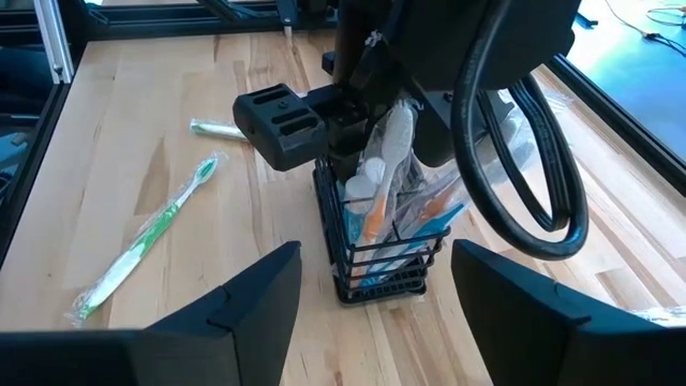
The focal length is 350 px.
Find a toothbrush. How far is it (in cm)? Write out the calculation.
Position in the image: (132, 256)
Opposite edges: (76, 316), (218, 160)
Size in pixels = √((218 − 76)² + (316 − 160)²) = 211 px
Physical size ≈ 18.8 cm
Depth = focal length × physical size ÷ size in pixels = 350 × 18.8 ÷ 211 = 31.2 cm
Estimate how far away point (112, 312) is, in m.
0.286
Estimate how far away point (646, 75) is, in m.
2.231
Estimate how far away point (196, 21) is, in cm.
55.7
